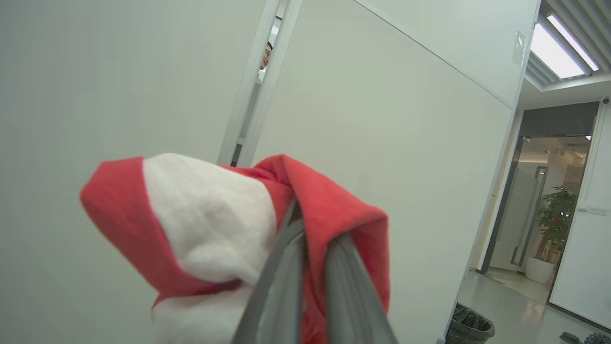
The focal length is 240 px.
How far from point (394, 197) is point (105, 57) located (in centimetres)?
84.8

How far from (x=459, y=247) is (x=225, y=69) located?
103.0 centimetres

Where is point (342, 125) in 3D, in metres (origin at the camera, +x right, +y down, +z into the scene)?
(0.112, -0.135, 0.693)

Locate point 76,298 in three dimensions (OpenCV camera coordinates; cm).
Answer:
(-51.5, 28.7, 50.0)

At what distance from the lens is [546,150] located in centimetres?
348.7

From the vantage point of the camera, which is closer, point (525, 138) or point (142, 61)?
point (142, 61)

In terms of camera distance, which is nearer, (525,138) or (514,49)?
(514,49)

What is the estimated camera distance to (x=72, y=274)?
0.494 metres

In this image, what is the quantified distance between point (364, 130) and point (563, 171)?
4724 millimetres

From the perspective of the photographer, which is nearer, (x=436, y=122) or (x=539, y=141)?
(x=436, y=122)

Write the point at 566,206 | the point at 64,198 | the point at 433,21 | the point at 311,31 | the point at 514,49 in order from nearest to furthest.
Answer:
the point at 64,198 → the point at 311,31 → the point at 433,21 → the point at 514,49 → the point at 566,206

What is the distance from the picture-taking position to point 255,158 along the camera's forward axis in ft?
2.005

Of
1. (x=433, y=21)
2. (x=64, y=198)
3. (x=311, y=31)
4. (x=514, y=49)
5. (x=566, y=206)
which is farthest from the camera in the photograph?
(x=566, y=206)

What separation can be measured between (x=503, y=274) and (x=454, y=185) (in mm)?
3779

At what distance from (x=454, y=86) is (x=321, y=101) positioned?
539 millimetres

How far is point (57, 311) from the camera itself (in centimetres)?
48.7

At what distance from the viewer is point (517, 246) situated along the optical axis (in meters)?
3.445

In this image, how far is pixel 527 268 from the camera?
337.0 centimetres

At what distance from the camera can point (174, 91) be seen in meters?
0.537

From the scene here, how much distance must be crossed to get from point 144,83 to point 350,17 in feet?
1.895

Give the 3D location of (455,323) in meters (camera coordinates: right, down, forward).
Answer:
(0.624, 0.626, 0.940)

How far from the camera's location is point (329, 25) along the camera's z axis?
0.656 m

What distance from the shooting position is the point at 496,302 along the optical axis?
2269mm
